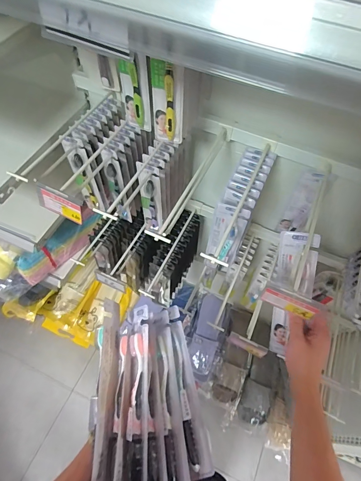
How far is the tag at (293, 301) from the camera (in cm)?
40.7
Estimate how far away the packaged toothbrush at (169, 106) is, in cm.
44.0
